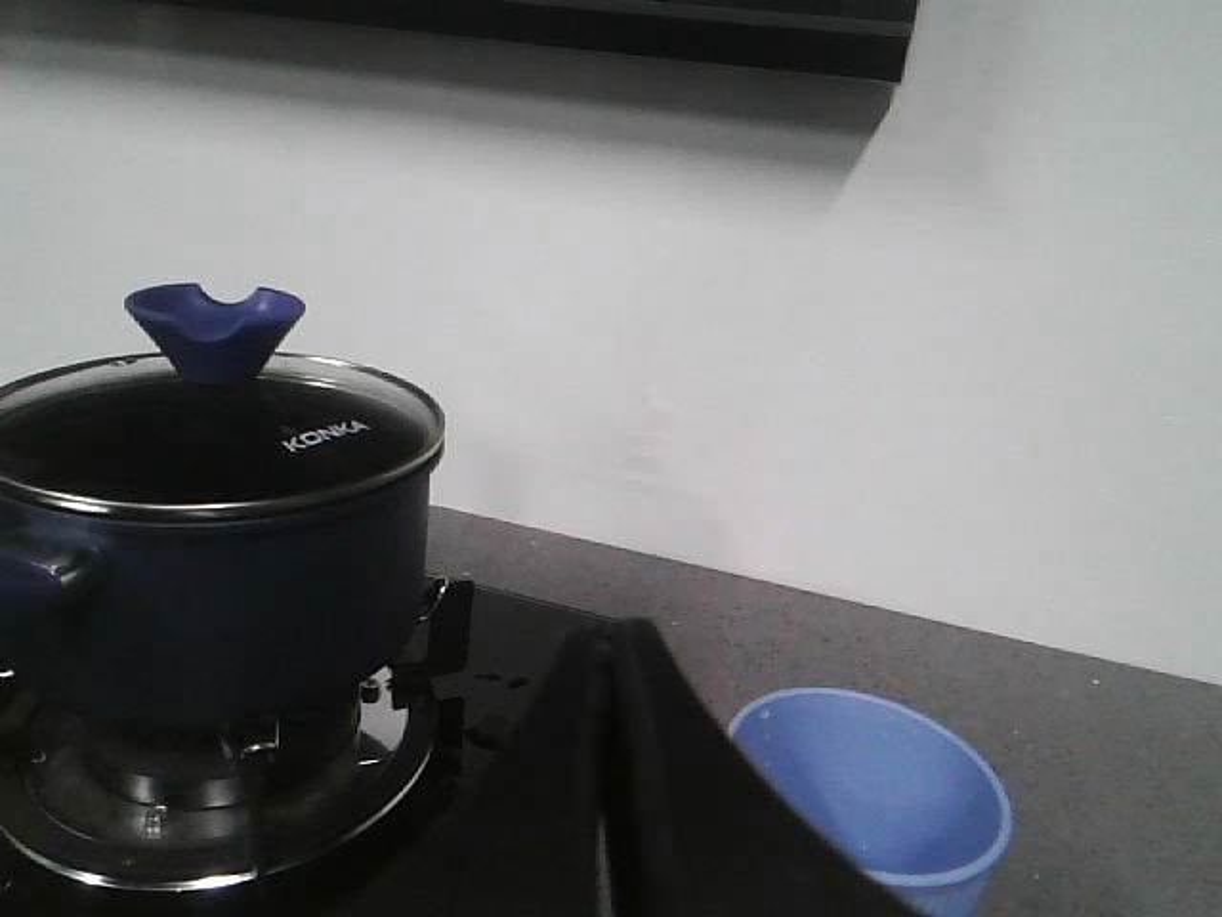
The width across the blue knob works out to 3.2 cm.
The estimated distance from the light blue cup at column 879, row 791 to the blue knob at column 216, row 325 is 28.3 cm.
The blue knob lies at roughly 34.3 cm from the camera.
